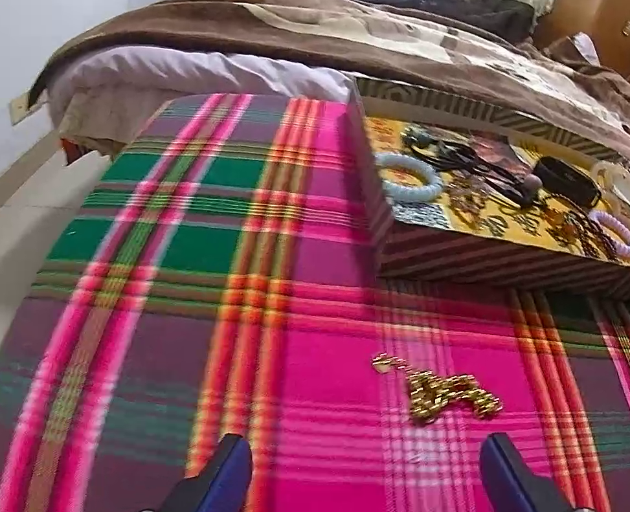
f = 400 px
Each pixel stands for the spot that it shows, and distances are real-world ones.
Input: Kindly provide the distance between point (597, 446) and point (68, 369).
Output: 23.5 centimetres
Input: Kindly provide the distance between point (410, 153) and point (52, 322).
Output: 24.9 centimetres
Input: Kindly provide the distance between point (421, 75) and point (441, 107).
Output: 38.6 centimetres
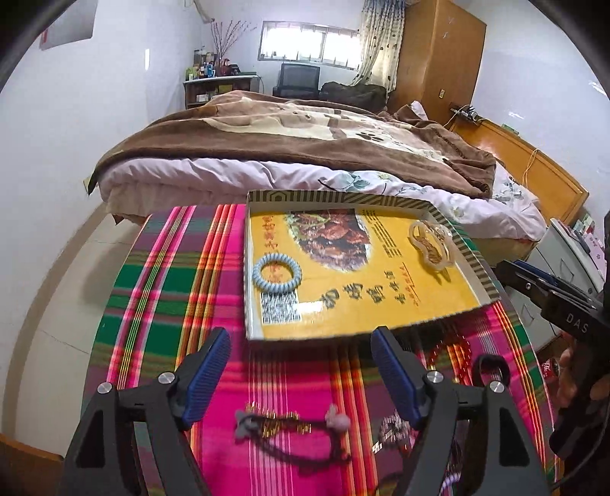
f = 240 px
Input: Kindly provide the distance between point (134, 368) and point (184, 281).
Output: 11.4 centimetres
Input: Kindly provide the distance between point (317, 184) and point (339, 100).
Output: 191.4 centimetres
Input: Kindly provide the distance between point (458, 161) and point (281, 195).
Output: 117.9 centimetres
